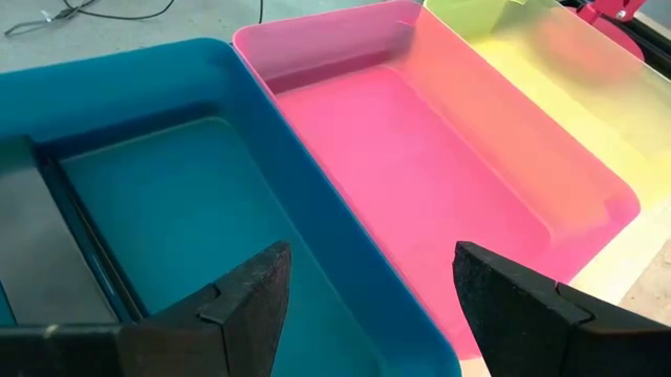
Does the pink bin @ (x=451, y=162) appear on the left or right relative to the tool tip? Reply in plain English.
Relative to the gripper, the pink bin @ (x=451, y=162) is on the right.
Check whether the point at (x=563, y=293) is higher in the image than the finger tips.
No.
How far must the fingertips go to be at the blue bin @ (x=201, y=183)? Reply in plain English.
The distance separating the blue bin @ (x=201, y=183) from the fingertips is 17.3 cm.
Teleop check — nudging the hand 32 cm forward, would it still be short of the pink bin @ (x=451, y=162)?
no
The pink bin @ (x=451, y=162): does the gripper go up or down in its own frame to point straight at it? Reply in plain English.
To aim directly at the pink bin @ (x=451, y=162), the end effector must shift, in its own frame, down.
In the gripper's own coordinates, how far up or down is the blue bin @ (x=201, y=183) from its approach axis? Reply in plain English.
The TCP, moving up or down in gripper coordinates to center on the blue bin @ (x=201, y=183), needs to go 2.2 cm down.
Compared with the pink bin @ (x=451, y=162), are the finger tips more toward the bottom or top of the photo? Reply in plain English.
The finger tips are closer to the bottom edge than the pink bin @ (x=451, y=162).
